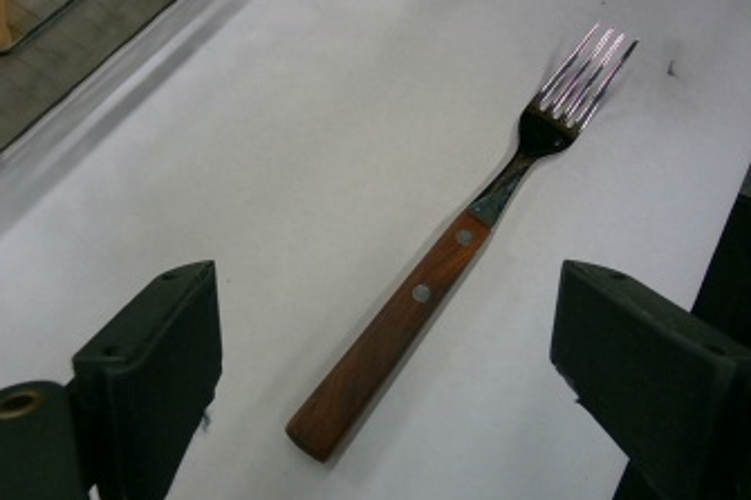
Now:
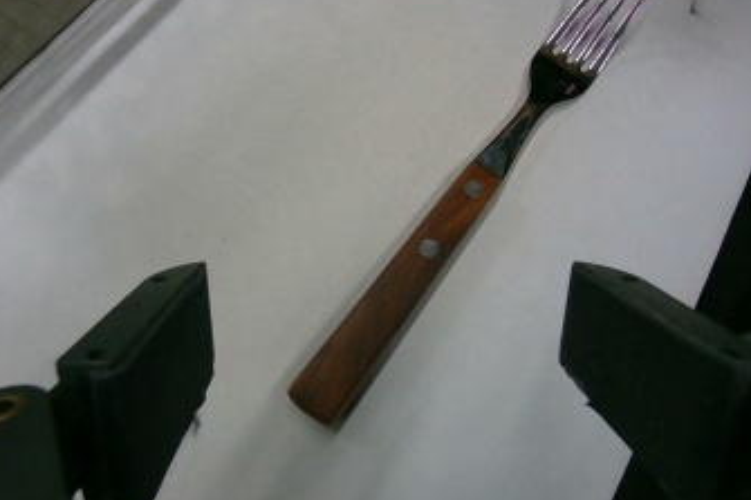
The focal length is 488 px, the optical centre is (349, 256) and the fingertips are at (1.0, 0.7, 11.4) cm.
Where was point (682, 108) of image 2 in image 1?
[661, 163]
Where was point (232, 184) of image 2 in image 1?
[236, 228]
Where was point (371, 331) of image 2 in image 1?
[366, 371]
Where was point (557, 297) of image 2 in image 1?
[542, 338]
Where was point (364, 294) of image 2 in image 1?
[360, 336]
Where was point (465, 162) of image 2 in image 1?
[456, 211]
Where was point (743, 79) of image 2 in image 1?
[717, 136]
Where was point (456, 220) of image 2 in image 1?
[447, 267]
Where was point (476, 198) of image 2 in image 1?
[466, 246]
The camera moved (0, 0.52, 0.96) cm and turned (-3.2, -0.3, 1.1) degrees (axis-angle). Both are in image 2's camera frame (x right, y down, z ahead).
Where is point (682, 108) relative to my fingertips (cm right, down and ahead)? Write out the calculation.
In image 1: (661, 163)
Lens distortion: small
With the camera's turn undone = (661, 163) rotated by (3.2, 0.3, -1.1) degrees = (666, 128)
Disparity in y = 128 - 108 = 20 px
Pixels from centre = 128 - 256 = -128 px
Depth = (focal length * move down - pixels from centre * move ahead) / disparity = (488 * 0.52 - (-128) * 0.96) / 20 = (253.76 - (-122.88)) / 20 = 376.64 / 20 = 18.8 cm
Right of the camera = (x - centre x) * depth / focal length = (682 - 349) * 18.8 / 488 = 12.8 cm
Down from the camera = (y - centre y) * depth / focal length = (108 - 256) * 18.8 / 488 = -5.7 cm
Offset = (right, down, depth) - fingertips = (12.8, -5.7, 18.8) - (1.0, 0.7, 11.4) = (11.8, -6.4, 7.4) cm
If I closed now, would that point be between the fingertips? no
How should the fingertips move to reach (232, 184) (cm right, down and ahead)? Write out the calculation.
In image 1: (236, 228)
Lens distortion: small
With the camera's turn undone = (236, 228) rotated by (3.2, 0.3, -1.1) degrees = (237, 203)
Disparity in y = 203 - 184 = 19 px
Pixels from centre = 203 - 256 = -53 px
Depth = (focal length * move down - pixels from centre * move ahead) / disparity = (488 * 0.52 - (-53) * 0.96) / 19 = (253.76 - (-50.88)) / 19 = 304.64 / 19 = 16.0 cm
Right of the camera = (x - centre x) * depth / focal length = (232 - 349) * 16.0 / 488 = -3.8 cm
Down from the camera = (y - centre y) * depth / focal length = (184 - 256) * 16.0 / 488 = -2.4 cm
Offset = (right, down, depth) - fingertips = (-3.8, -2.4, 16.0) - (1.0, 0.7, 11.4) = (-4.8, -3.1, 4.6) cm
If I closed now, would that point be between the fingertips? no
